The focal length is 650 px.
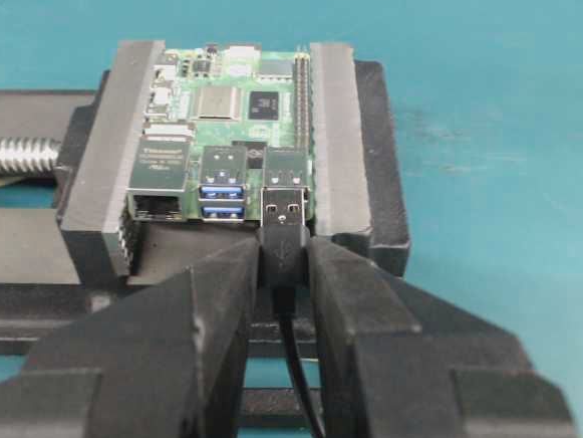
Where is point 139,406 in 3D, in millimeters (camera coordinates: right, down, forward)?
(-16, 20, 69)

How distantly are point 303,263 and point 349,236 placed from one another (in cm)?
3.4

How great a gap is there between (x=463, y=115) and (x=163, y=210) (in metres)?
0.190

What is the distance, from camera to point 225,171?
0.190 m

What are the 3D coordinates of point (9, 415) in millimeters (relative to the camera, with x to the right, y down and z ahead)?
(-29, 20, 67)

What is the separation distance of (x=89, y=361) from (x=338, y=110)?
0.564 ft

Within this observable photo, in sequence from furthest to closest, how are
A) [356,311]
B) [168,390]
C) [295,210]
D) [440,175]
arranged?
[440,175] > [295,210] > [356,311] > [168,390]

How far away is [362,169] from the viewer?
0.695ft

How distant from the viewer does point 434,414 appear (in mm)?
69

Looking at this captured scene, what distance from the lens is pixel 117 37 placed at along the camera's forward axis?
0.378m

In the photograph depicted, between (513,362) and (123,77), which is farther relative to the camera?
(123,77)

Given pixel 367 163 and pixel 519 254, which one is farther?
pixel 519 254

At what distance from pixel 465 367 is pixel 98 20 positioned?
370mm

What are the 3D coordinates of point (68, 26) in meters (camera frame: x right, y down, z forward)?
(-0.132, -0.114, 0.388)

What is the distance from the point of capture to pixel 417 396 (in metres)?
0.072

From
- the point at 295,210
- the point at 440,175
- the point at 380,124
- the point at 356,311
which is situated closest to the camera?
the point at 356,311

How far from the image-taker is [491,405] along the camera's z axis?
0.070 m

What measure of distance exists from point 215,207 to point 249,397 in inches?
2.44

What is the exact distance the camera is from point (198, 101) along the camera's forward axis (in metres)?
0.234

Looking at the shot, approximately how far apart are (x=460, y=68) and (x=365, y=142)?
0.154 metres

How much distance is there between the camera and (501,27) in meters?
0.394

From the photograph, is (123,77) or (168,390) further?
(123,77)

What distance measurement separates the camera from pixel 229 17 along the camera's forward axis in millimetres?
397
